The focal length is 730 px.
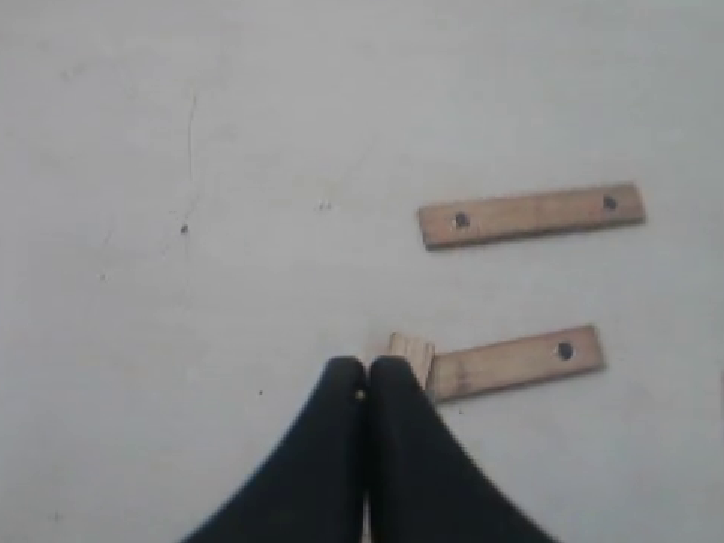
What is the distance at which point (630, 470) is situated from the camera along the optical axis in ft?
1.041

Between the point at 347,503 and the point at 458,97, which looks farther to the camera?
the point at 458,97

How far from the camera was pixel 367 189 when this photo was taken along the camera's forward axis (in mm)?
333

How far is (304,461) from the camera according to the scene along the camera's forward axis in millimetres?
86

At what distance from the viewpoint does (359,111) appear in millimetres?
347

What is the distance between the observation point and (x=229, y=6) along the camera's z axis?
35.0 cm

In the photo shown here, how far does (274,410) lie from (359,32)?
0.627ft

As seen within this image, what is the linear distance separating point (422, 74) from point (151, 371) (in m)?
0.193

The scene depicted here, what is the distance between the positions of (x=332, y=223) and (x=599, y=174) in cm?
14.1

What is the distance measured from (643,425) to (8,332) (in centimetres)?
26.0

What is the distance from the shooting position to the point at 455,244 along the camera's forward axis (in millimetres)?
334

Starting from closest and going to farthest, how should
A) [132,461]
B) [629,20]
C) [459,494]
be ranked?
1. [459,494]
2. [132,461]
3. [629,20]

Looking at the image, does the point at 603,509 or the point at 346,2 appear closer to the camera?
the point at 603,509

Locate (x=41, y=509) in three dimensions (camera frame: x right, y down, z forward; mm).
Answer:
(-110, 81, 261)

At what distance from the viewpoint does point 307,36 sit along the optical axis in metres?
0.354

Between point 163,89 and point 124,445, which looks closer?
point 124,445

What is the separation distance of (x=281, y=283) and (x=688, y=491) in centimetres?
19.1

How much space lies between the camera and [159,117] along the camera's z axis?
0.321m

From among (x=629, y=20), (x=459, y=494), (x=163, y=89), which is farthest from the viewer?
(x=629, y=20)

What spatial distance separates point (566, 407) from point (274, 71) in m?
0.200

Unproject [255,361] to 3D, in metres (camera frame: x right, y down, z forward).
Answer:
(-0.042, 0.035, 0.295)

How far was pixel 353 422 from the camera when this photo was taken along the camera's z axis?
9.5 cm

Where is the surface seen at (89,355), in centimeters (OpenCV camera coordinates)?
(-10.2, 3.1, 28.1)
